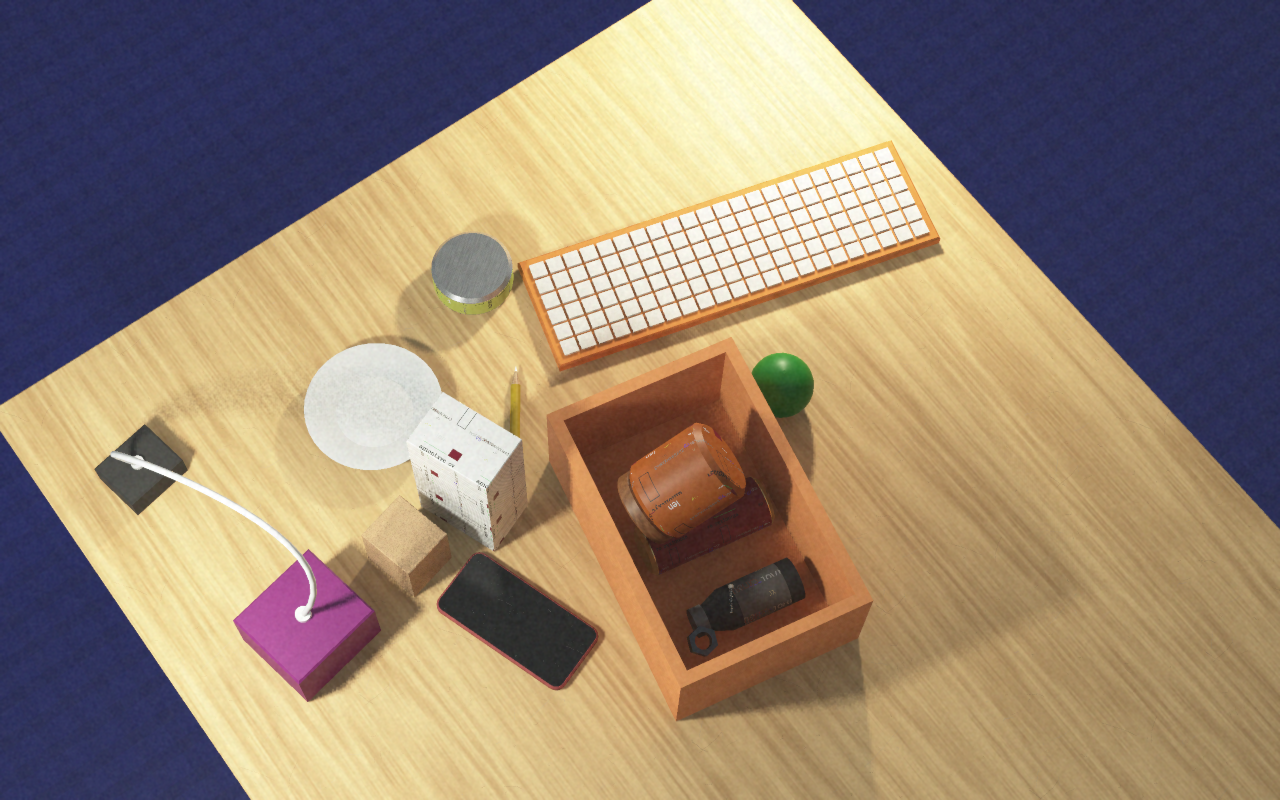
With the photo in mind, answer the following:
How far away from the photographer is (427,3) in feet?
10.911

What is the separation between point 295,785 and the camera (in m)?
1.940

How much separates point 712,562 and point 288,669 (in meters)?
0.431

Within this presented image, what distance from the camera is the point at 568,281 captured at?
214.1 centimetres

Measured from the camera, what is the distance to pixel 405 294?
2.150 metres

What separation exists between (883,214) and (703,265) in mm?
205

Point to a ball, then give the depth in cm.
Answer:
[784,383], 204.7 cm

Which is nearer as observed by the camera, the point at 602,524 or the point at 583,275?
the point at 602,524

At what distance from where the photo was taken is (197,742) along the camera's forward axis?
2.830 metres

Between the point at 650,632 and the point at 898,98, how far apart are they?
1.594m

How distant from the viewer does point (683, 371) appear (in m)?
1.994

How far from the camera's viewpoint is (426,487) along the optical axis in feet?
6.515

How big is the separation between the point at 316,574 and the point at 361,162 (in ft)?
4.491

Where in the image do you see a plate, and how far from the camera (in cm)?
(369, 404), 209.4 cm

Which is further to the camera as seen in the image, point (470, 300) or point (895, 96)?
point (895, 96)

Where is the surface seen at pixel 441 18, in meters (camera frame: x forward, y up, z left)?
(3.315, 0.622, 0.324)

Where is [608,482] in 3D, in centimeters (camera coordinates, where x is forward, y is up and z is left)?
(206.6, -8.4, 3.2)

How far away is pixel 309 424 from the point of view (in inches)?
81.41

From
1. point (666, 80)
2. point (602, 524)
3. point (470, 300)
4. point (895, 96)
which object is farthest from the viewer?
point (895, 96)
